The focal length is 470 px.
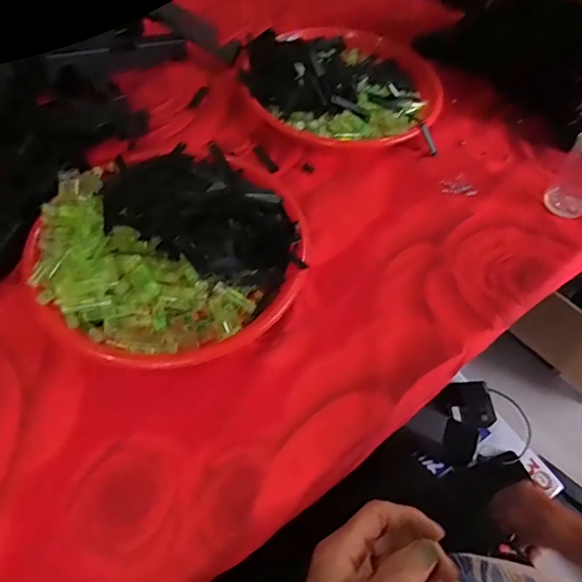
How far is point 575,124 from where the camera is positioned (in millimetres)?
563

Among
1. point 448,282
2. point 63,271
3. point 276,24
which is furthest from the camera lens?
point 276,24

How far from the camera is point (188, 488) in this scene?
346mm

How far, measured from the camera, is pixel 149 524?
0.334 m

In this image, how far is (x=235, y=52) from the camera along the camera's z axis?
644mm

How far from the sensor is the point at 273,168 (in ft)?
1.792

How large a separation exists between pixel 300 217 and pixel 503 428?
1.818 feet

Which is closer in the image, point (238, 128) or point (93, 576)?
point (93, 576)

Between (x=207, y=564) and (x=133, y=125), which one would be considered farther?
(x=133, y=125)

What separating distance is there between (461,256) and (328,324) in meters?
0.167

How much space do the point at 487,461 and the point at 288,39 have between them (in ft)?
2.286

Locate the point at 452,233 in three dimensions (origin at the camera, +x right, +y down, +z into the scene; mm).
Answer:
(171, -61, 500)

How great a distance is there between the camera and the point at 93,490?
34.3 cm

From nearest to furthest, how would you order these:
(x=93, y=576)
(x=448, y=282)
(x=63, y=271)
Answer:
(x=93, y=576) < (x=63, y=271) < (x=448, y=282)

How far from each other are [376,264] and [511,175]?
0.215 meters

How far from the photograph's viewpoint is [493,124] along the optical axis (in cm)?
61.0

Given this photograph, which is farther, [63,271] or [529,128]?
[529,128]

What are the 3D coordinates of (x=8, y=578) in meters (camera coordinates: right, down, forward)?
(-0.189, 0.193, 0.316)

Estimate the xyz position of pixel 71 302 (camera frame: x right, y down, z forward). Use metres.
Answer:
(-0.186, 0.009, 0.401)

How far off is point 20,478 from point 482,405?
26.78 inches

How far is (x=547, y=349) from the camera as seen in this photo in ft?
2.946

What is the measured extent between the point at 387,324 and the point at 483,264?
0.420 feet

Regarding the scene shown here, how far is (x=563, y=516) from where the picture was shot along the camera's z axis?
18.72 inches
